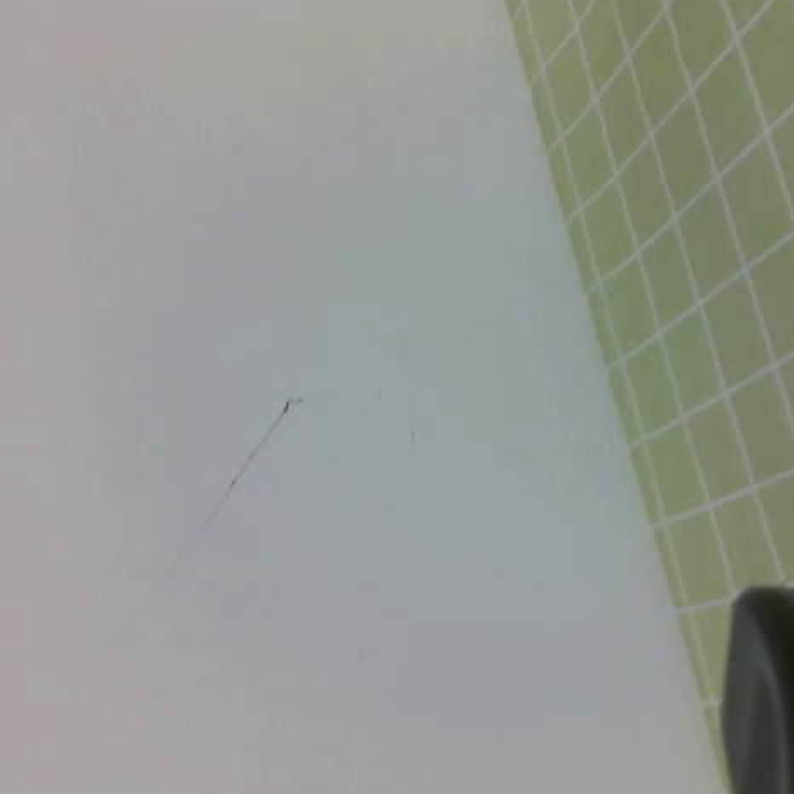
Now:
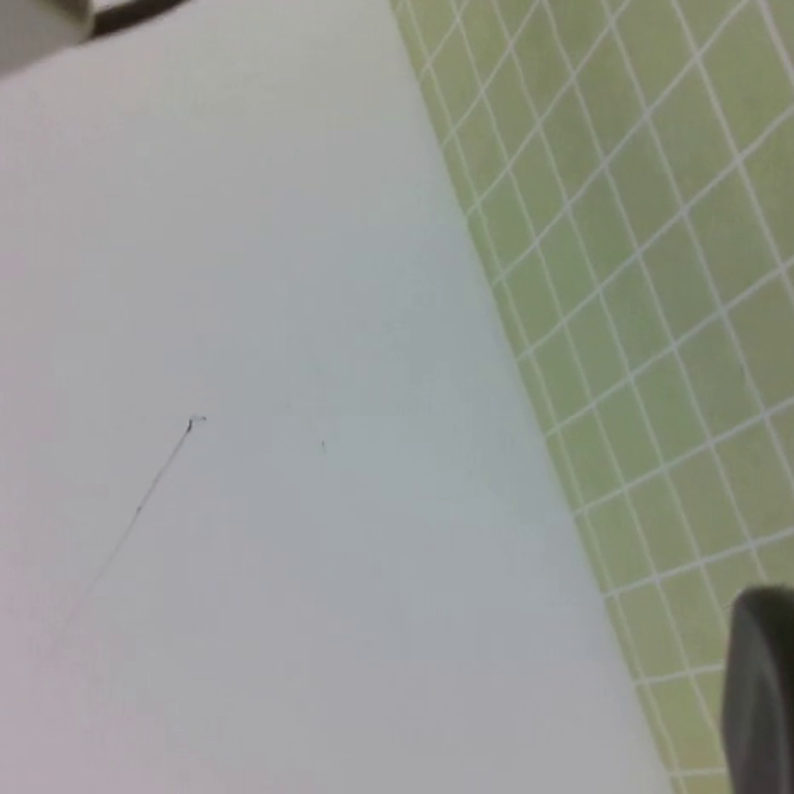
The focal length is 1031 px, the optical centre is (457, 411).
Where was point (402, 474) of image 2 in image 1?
[486, 473]
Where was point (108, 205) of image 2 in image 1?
[222, 190]
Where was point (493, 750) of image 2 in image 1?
[556, 754]
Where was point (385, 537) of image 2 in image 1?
[465, 534]
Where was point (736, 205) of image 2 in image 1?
out of view
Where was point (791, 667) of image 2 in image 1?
on the gripper
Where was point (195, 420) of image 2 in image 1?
[291, 402]
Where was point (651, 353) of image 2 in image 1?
[750, 371]
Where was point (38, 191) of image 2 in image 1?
[158, 172]
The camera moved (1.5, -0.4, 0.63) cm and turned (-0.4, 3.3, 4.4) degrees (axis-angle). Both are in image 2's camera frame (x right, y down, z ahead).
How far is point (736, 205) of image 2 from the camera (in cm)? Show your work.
In image 1: out of view, so can't triangulate
Estimated depth ≈ 40.4 cm
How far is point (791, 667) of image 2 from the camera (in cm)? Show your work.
In image 1: it moves with the camera, so can't triangulate
Estimated depth ≈ 9.0 cm
